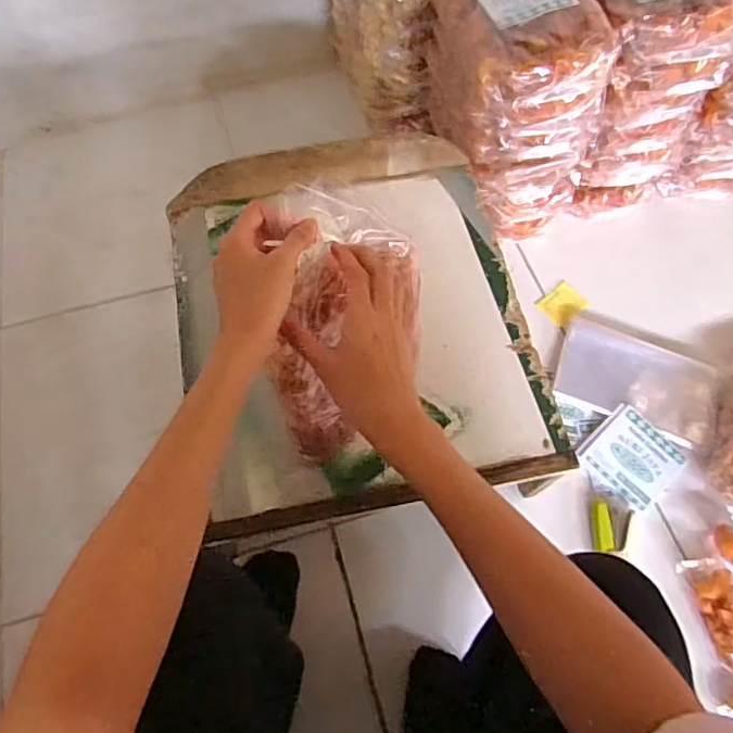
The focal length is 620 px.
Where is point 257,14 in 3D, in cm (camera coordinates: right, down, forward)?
(-18.1, -58.7, 94.5)

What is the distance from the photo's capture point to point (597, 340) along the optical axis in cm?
91.1

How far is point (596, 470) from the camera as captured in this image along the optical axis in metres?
0.836

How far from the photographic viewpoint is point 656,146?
0.853m

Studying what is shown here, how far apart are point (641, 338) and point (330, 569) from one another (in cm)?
53.9

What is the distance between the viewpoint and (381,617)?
76.2 cm

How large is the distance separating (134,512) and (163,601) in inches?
1.90

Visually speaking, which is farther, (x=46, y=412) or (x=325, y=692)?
(x=46, y=412)

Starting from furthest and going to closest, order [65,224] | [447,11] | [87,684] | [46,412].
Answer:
[65,224] > [46,412] > [447,11] > [87,684]

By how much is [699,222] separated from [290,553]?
2.756ft

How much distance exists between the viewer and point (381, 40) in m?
0.863

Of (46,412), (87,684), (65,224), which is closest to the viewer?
(87,684)

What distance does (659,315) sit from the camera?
1.186m

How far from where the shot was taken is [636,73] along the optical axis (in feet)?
2.345

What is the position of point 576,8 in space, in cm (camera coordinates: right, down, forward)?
(23.1, -39.5, 64.0)

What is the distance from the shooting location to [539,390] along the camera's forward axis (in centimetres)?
69.7

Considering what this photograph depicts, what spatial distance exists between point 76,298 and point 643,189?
89.9 centimetres

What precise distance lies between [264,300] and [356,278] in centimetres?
7.5

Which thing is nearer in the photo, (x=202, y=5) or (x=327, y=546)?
(x=327, y=546)

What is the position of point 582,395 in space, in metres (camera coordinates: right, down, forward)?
(0.297, 0.034, 0.887)

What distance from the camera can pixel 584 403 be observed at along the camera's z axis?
877mm

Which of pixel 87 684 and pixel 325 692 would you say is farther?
pixel 325 692

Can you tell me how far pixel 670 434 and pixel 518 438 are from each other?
0.991 ft
